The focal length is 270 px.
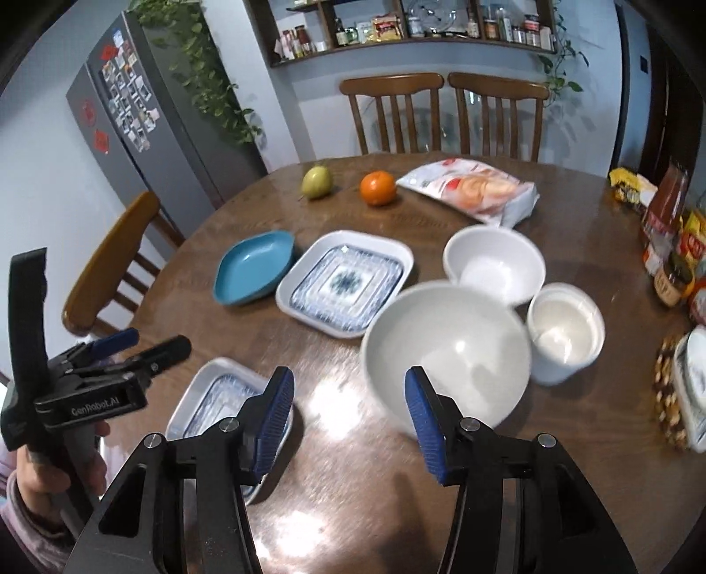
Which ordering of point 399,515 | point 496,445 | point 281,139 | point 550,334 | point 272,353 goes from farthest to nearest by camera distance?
point 281,139 > point 272,353 > point 550,334 > point 399,515 > point 496,445

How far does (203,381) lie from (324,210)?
33.9cm

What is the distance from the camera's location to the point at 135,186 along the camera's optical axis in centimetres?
107.5

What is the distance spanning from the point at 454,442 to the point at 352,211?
419mm

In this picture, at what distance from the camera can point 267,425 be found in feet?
0.267

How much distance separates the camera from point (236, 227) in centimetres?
50.5

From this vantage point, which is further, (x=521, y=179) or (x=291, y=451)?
(x=521, y=179)

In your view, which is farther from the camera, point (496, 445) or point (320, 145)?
point (320, 145)

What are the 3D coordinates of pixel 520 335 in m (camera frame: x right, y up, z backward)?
(0.142, -0.027, -0.195)

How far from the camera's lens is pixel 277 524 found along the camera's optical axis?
187 millimetres

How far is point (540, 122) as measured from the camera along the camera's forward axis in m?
0.726

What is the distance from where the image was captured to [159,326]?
1.269 feet

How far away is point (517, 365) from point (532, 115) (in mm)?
1271

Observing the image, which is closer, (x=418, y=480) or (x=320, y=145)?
(x=418, y=480)

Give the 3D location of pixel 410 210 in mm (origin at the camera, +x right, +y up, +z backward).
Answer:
(96, 146, -411)

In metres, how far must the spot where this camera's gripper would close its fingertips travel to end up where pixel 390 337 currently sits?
0.122

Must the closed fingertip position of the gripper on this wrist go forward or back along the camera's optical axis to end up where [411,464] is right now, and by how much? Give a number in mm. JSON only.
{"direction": "forward", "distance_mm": 76}

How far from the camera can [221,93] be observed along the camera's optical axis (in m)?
0.902

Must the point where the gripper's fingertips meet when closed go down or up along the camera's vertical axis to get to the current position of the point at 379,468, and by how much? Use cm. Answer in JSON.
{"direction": "down", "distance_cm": 11.0}

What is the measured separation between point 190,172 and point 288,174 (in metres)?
0.718

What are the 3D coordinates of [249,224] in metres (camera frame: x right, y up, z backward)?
(-0.198, 0.153, -0.497)

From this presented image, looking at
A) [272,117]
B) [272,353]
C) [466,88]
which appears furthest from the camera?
[272,117]

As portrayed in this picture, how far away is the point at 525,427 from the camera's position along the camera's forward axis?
0.640 ft

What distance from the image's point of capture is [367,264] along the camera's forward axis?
13.93 inches

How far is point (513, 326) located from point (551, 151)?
139.1 centimetres

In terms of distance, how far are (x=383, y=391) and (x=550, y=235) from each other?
0.343 m

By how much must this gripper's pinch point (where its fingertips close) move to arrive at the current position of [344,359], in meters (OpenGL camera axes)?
(-0.008, -0.023, -0.154)
